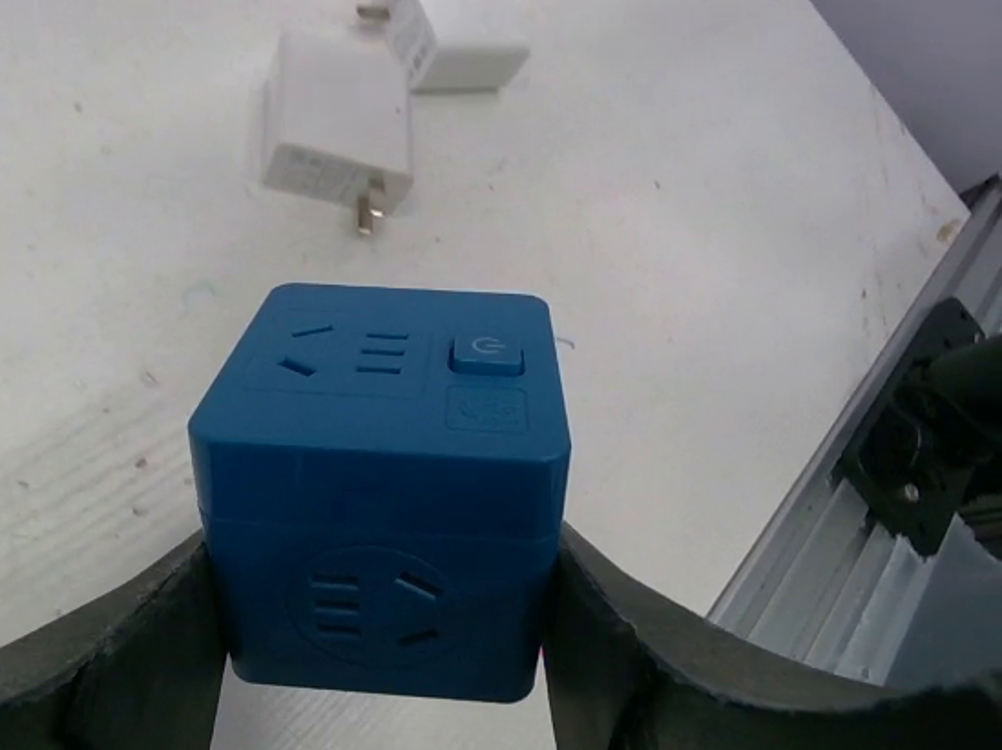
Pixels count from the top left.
| the blue socket cube near <378, 431> grasp width (mm) | 56 |
| nearer to lens (the white charger near <451, 22> / the blue socket cube near <378, 431>) | blue socket cube |
